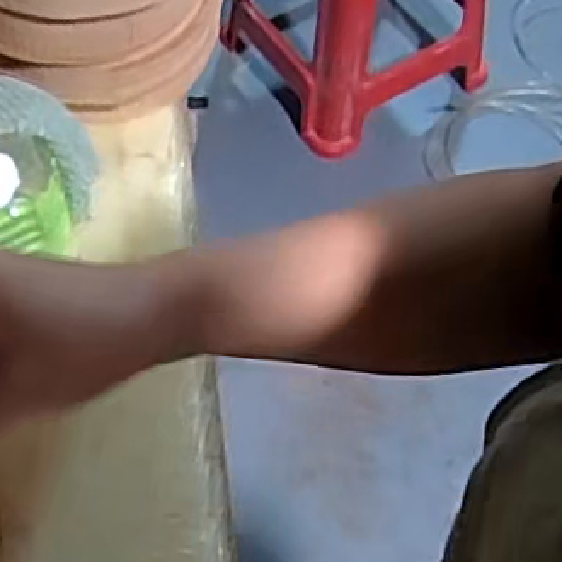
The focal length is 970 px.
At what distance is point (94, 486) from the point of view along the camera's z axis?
592 millimetres

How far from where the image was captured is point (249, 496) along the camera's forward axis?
1.38 metres

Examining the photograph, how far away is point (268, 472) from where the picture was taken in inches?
54.47

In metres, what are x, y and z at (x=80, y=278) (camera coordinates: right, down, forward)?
(-0.076, -0.001, 0.368)

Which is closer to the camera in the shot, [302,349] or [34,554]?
[302,349]

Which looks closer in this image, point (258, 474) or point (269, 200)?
point (258, 474)

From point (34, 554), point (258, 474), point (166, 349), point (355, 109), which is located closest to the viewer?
point (166, 349)

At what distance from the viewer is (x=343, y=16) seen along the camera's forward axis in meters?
1.53

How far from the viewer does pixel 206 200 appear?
5.610 ft

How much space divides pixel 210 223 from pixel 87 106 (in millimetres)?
1023

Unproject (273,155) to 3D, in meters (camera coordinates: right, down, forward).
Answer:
(-0.013, -0.224, 1.735)

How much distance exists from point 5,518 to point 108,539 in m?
0.06

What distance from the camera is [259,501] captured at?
1379mm

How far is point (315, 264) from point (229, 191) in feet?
4.33

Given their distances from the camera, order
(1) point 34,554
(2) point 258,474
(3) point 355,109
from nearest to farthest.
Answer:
(1) point 34,554
(2) point 258,474
(3) point 355,109

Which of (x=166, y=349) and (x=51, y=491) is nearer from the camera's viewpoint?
(x=166, y=349)

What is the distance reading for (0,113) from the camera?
58.6 cm

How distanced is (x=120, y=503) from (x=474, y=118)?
4.246 feet

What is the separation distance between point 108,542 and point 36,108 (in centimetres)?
26.5

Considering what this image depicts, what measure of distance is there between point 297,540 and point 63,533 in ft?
2.79

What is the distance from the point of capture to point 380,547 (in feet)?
4.62

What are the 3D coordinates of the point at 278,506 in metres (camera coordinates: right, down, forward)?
(-0.006, 0.306, 1.385)

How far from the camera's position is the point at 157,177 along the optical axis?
704mm
